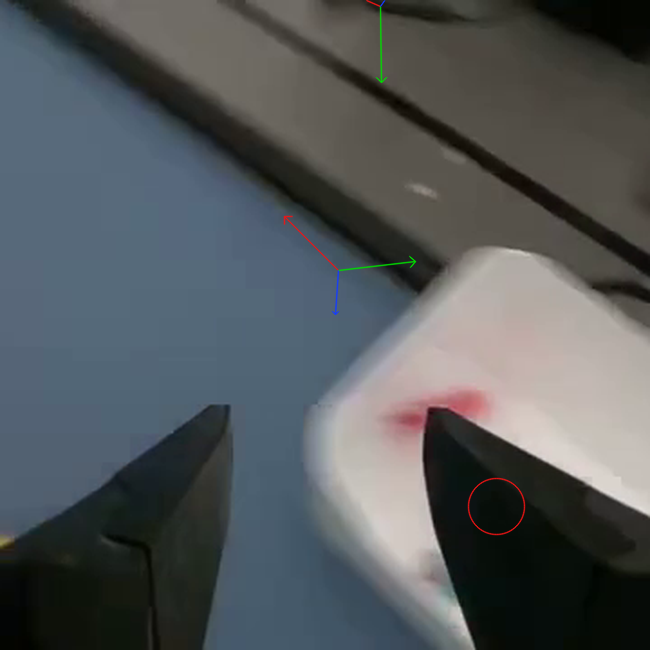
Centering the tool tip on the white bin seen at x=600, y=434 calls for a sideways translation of 14.0 cm to the right.
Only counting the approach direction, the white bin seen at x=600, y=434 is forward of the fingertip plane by 14.2 cm.
